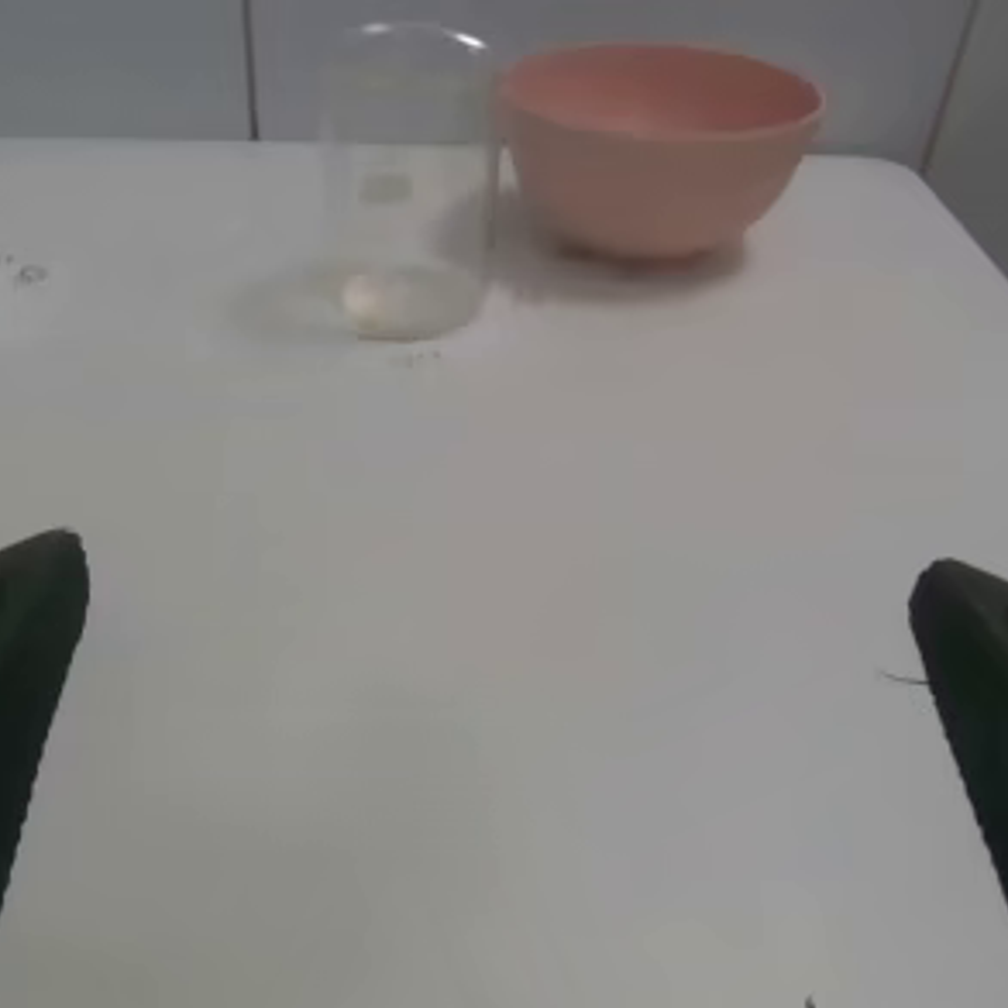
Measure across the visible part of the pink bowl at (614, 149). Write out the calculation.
True size ~ 12.5 cm
Opposite edges: (514, 153), (803, 153)
Apparent size = 803 - 514 = 289 px
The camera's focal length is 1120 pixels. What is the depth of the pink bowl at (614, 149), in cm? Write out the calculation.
Distance = focal length * true size / apparent size = 1120 * 12.5 / 289 = 48.4 cm
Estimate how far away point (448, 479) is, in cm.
39.8
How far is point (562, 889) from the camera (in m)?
0.268
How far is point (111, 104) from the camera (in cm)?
65.6
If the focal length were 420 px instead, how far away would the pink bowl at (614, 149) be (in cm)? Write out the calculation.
Distance = focal length * true size / apparent size = 420 * 12.5 / 289 = 18.2 cm
